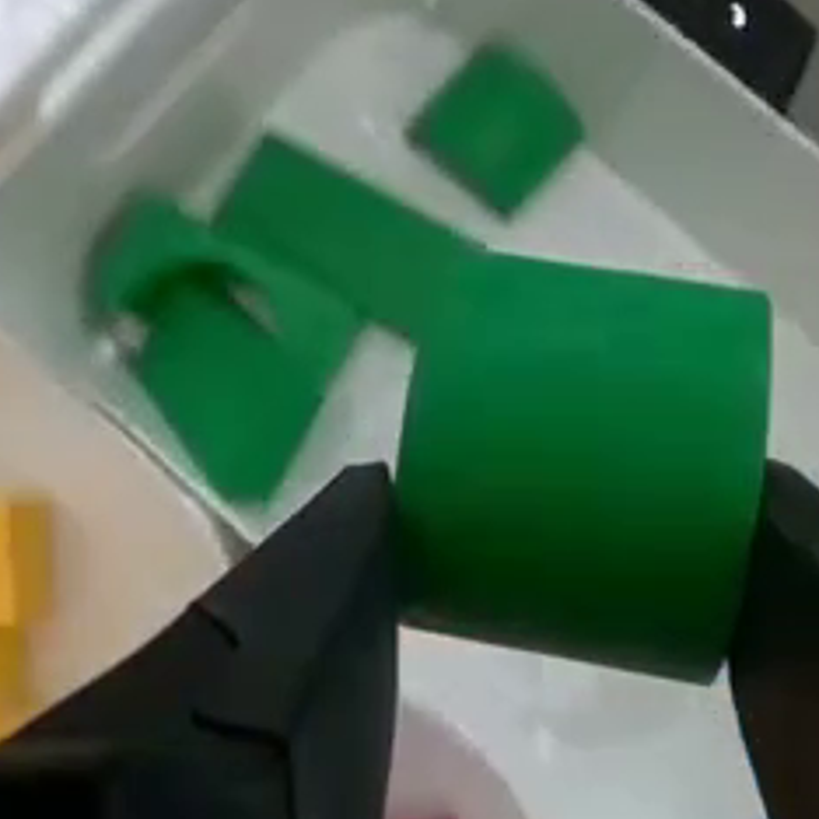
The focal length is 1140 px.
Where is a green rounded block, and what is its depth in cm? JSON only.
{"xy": [589, 397], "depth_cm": 9.3}
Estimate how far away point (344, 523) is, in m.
0.092
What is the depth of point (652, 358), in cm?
9.5
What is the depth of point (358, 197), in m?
0.291
